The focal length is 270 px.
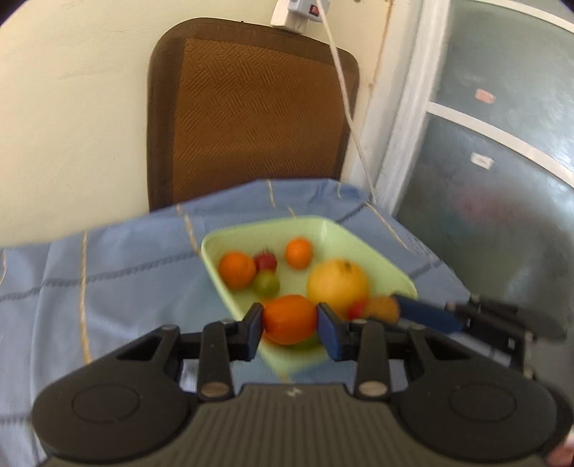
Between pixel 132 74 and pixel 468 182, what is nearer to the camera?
pixel 132 74

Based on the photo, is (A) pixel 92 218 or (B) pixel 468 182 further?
(B) pixel 468 182

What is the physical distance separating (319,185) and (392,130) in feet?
0.672

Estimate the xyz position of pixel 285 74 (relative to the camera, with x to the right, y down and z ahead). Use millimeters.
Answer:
(-12, -259, 342)

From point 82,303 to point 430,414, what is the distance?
11.84 inches

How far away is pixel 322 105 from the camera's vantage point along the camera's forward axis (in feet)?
1.390

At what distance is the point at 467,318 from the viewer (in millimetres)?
145

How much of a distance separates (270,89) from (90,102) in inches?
10.17

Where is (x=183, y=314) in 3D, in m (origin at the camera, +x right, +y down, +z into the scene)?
(-0.105, 0.064, 0.233)

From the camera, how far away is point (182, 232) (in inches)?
13.29

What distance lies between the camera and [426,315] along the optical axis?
0.159m

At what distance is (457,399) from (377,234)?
407mm

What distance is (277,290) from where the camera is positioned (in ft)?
0.874

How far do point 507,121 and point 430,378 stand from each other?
1.529 ft

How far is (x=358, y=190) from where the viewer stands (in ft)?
1.720

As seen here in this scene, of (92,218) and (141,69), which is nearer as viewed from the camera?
(141,69)

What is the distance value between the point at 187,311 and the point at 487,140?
50.8cm

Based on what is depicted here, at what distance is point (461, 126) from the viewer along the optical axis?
37.5 cm

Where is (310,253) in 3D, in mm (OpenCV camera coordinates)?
(19, 7, 311)

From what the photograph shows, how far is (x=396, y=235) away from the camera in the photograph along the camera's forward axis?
437 millimetres

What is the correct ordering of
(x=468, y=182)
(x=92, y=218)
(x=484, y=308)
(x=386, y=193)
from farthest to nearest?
1. (x=386, y=193)
2. (x=468, y=182)
3. (x=92, y=218)
4. (x=484, y=308)

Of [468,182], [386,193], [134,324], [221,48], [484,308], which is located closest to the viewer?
[484,308]

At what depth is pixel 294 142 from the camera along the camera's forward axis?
43.6 centimetres
